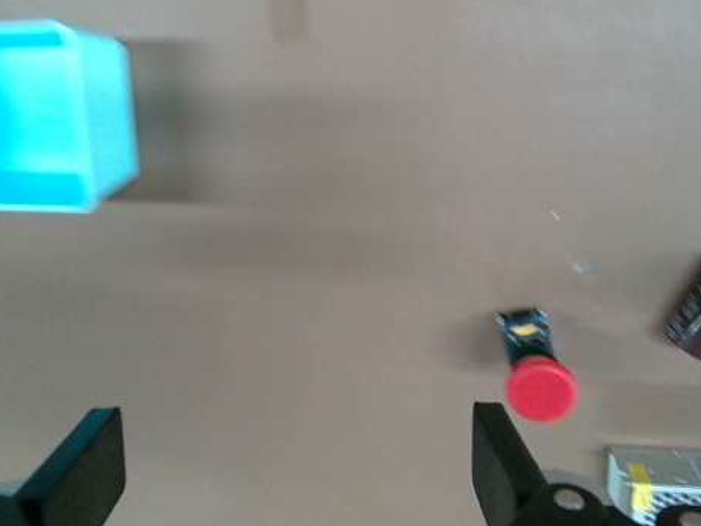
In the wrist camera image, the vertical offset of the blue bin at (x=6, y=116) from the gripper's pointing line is 0.10 m up.
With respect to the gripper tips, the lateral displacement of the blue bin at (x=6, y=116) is 0.23 m to the left.
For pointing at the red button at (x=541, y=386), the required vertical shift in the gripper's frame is down.
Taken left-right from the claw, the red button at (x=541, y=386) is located 0.12 m to the right.
